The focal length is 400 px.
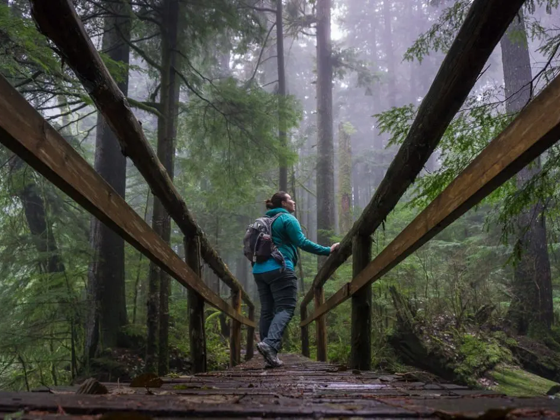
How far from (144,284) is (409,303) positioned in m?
5.74

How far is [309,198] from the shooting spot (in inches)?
1396

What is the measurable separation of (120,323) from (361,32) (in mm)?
48639

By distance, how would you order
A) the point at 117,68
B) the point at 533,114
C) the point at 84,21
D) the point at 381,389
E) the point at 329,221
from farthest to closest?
the point at 329,221
the point at 84,21
the point at 117,68
the point at 381,389
the point at 533,114

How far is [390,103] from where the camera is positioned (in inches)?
1686

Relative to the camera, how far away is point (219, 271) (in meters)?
4.93

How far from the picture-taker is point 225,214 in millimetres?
17562

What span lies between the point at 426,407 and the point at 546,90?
103 cm

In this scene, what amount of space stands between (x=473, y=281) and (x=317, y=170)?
7586 mm

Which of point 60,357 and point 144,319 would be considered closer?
point 60,357

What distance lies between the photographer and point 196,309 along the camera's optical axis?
12.2ft

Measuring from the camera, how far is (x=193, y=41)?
8.07 m

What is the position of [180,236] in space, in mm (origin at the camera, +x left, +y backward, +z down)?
(3401, -13641, 890)

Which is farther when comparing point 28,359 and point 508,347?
point 508,347

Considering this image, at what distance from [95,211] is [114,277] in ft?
18.9

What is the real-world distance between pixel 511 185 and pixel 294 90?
39966 mm

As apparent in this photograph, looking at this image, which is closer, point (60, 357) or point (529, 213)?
point (60, 357)

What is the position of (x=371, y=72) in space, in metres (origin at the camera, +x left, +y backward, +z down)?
(-4.50, -19.78, -6.76)

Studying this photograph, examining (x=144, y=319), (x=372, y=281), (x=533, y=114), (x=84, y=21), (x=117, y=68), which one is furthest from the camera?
(x=144, y=319)

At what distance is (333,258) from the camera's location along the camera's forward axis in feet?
14.7

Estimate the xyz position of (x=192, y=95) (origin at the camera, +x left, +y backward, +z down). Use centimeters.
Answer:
(240, -1091, -310)

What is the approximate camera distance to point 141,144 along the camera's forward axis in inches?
87.8

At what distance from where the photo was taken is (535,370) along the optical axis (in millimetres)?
6634
